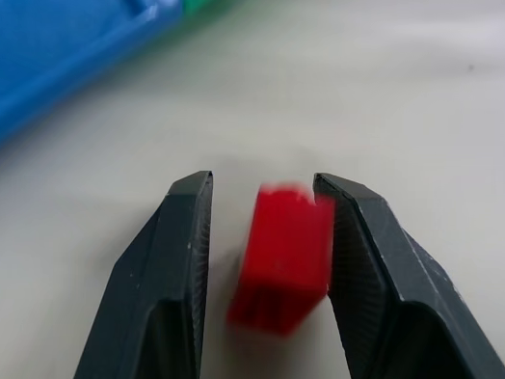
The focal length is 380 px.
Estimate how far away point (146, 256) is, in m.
0.065
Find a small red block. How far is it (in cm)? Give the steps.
Pixel: (282, 256)
Edge pixels: (245, 250), (330, 271)
Size in the image = √((330 − 245)² + (271 − 250)²) = 88 px
True size ≈ 1.6 cm
Distance from the camera = focal length × true size / size in the image = 380 × 1.6 / 88 = 6.9 cm
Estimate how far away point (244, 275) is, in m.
0.069
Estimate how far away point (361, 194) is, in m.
0.078
